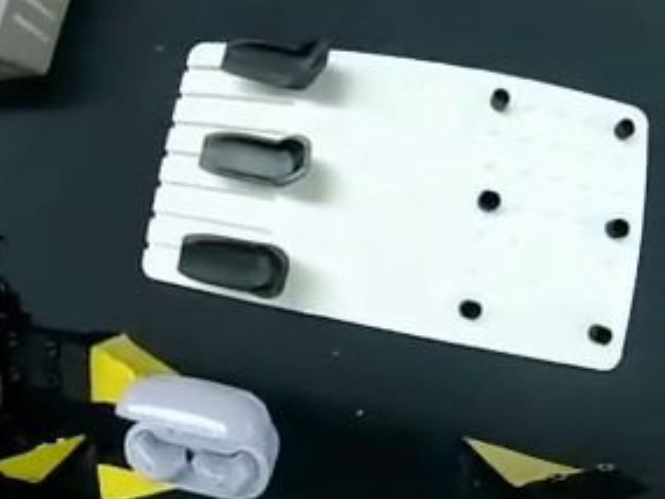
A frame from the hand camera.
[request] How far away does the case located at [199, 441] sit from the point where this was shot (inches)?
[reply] 5.3 in
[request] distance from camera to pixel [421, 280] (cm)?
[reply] 27.3 cm
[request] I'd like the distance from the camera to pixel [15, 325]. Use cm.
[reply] 16.4 cm
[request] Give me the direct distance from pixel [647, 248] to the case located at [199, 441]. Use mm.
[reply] 271 mm
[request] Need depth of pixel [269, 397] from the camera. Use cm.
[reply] 29.0 cm
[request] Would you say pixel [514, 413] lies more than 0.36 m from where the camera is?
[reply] no
